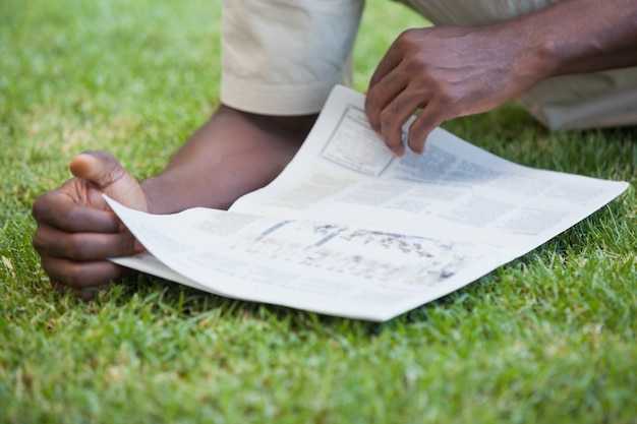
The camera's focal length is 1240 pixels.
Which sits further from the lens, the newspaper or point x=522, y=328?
I think the newspaper.

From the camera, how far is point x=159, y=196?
Maybe 47.1 inches.

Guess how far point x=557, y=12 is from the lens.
I'd estimate 49.5 inches.

